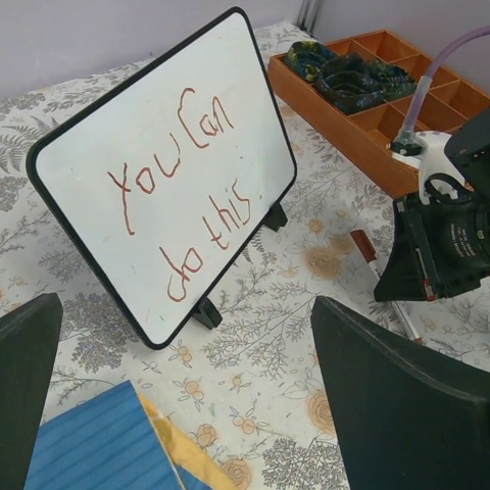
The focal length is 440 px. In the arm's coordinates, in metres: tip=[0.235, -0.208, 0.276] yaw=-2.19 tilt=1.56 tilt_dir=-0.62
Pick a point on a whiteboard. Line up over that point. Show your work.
Whiteboard: at (98, 153)
Where the gripper would land: (167, 470)
Gap right in the image ≈ -0.066 m
Gap up in the image ≈ 0.189 m
Image right, in the arm's axes = (cos(yaw), sin(yaw)) = (cos(-2.19), sin(-2.19)) = (-0.580, -0.814)
Image up, in the arm's axes = (-sin(yaw), cos(yaw)) = (0.814, -0.580)
Move = gap right × image right + gap up × image up = -0.066 × (-0.580, -0.814) + 0.189 × (0.814, -0.580) = (0.192, -0.056) m
Target = tip + move = (0.235, -0.208) + (0.192, -0.056) = (0.427, -0.264) m
Length of the move = √(0.192² + (-0.056)²) = 0.200 m
Lined up already (within 0.02 m)? 0.200 ≥ 0.02, so no
